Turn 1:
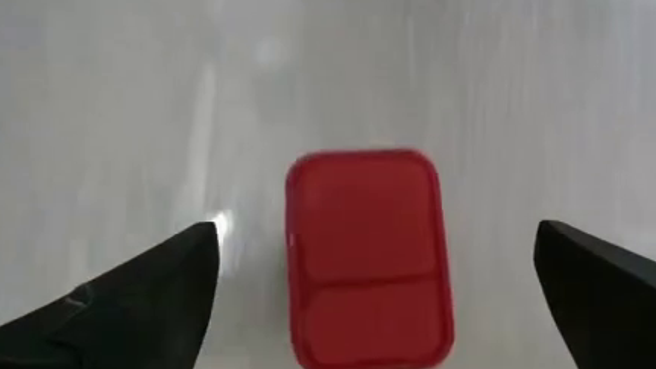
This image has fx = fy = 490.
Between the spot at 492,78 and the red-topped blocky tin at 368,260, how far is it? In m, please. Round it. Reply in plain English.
Straight-line distance, the red-topped blocky tin at 368,260 to the spot at 492,78: 0.15 metres.

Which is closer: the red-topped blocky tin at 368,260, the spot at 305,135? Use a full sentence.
Between the red-topped blocky tin at 368,260 and the spot at 305,135, the one that comes first in depth is the red-topped blocky tin at 368,260.

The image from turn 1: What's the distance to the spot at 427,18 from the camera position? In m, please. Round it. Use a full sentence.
The spot at 427,18 has a depth from the camera of 0.25 metres.

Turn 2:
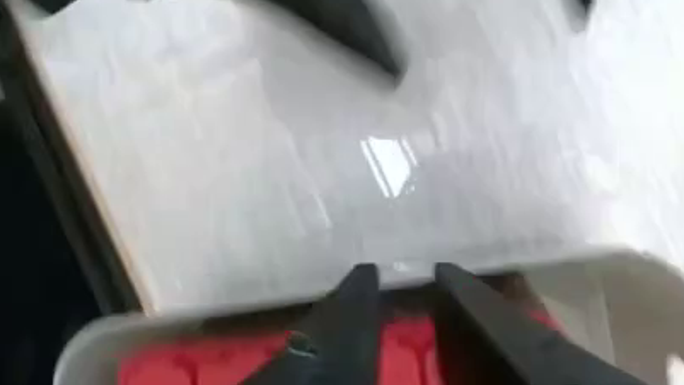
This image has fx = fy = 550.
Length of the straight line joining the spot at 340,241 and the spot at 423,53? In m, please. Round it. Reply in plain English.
Straight-line distance, the spot at 340,241 to the spot at 423,53: 0.09 metres.

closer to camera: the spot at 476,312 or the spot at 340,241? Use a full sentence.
Looking at the spot at 476,312 and the spot at 340,241, the camera sits closer to the spot at 476,312.

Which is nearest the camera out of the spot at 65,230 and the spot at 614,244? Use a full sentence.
Out of the spot at 65,230 and the spot at 614,244, closest to the camera is the spot at 614,244.

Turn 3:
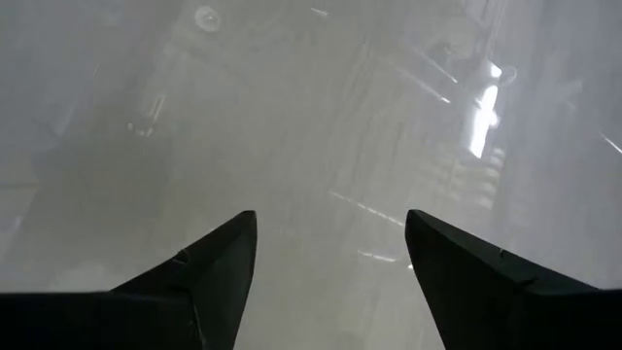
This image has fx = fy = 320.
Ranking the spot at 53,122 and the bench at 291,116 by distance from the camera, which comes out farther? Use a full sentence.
Of the spot at 53,122 and the bench at 291,116, the one with the larger depth is the bench at 291,116.

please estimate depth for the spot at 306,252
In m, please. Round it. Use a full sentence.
The estimated depth of the spot at 306,252 from the camera is 0.20 metres.

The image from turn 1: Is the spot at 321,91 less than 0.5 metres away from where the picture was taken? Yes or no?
yes

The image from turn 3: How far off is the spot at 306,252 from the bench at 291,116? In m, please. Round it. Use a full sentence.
A string stretched from the bench at 291,116 to the spot at 306,252 would measure 0.08 metres.

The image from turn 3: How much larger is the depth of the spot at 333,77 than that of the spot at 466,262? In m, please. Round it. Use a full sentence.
Subtracting the depth of the spot at 466,262 from that of the spot at 333,77 gives 0.13 metres.

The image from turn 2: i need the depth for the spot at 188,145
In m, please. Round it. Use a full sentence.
Measured from the camera, the spot at 188,145 is 0.26 metres away.

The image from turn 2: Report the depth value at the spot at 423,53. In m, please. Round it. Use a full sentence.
The picture puts the spot at 423,53 at a depth of 0.24 metres.

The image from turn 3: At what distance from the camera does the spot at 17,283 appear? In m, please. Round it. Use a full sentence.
The depth of the spot at 17,283 is 0.13 metres.

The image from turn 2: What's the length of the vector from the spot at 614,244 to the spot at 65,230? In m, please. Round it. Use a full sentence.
The spot at 614,244 and the spot at 65,230 are 0.25 metres apart.

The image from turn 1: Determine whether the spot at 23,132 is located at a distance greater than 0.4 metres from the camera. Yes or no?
no

